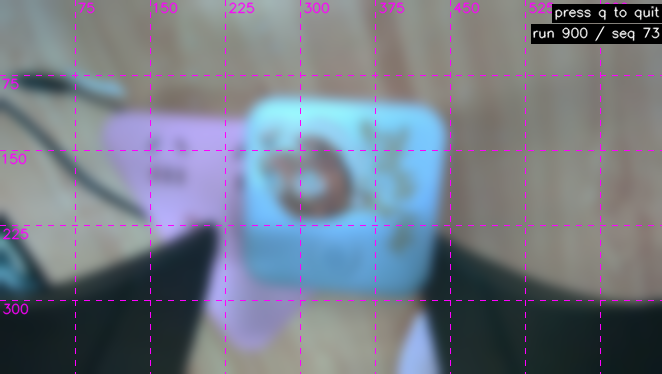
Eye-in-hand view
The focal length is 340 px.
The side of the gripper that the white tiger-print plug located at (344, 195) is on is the right.
